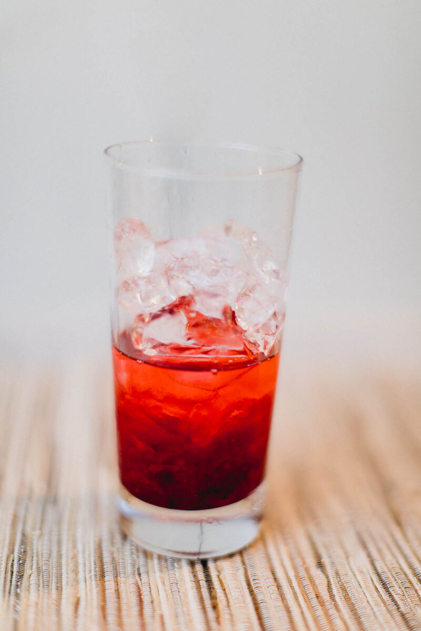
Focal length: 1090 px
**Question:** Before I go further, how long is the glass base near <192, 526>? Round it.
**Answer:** 5 cm.

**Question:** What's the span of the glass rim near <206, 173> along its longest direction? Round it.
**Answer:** 7 cm.

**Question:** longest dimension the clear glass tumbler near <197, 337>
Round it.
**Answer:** 15 cm.

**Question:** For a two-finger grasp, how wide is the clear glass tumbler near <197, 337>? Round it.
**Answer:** 6 cm.

